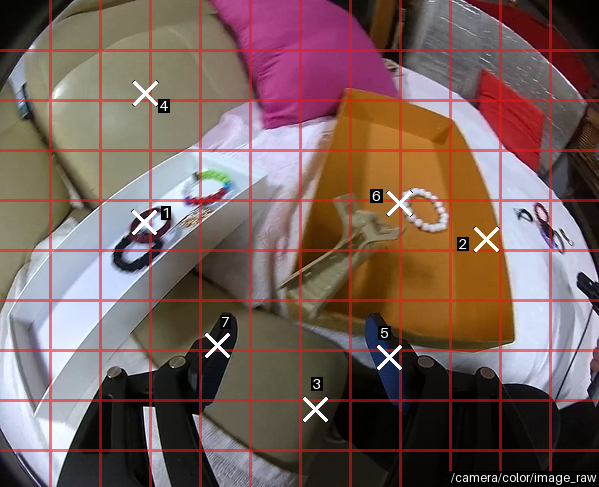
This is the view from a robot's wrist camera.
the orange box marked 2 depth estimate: 17.8 cm
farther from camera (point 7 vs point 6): point 6
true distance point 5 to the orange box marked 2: 19.7 cm
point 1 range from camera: 20.2 cm
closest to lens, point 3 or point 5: point 5
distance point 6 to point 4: 37.3 cm
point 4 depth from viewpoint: 20.6 cm
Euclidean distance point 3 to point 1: 24.3 cm
